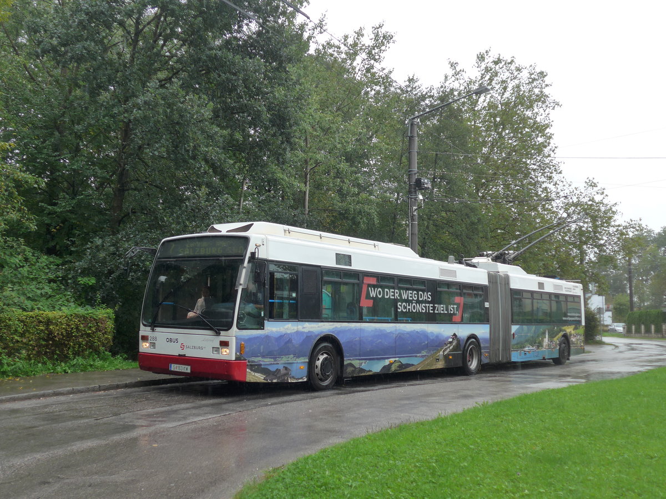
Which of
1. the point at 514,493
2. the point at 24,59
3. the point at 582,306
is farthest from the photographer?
the point at 582,306

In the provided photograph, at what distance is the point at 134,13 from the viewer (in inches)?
695

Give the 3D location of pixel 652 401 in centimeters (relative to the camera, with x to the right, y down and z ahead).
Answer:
(506, 241, 968)

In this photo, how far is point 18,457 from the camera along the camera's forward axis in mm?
6359

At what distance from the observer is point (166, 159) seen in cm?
1867

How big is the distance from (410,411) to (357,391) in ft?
9.79

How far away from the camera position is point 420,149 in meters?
31.1

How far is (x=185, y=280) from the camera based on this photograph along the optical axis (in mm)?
11516

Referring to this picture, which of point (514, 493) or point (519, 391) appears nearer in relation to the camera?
point (514, 493)

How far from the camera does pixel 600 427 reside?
24.5 ft

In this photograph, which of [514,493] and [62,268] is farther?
[62,268]

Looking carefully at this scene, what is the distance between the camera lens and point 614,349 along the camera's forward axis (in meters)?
39.1

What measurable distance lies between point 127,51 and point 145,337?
12184mm

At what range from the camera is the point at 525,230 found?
3803 centimetres

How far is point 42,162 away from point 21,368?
28.1ft

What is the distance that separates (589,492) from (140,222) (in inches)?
647

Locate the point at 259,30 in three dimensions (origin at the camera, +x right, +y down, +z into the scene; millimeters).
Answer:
(-2326, -6943, 19359)

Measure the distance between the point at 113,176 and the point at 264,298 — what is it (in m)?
11.4

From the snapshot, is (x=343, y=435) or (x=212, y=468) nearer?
(x=212, y=468)

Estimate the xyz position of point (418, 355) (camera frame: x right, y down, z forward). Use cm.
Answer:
(217, 269, 1559)

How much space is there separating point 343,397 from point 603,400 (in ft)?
14.7

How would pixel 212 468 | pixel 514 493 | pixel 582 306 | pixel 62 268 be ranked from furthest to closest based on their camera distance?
pixel 582 306 > pixel 62 268 > pixel 212 468 > pixel 514 493

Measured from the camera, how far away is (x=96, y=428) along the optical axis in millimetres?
7902
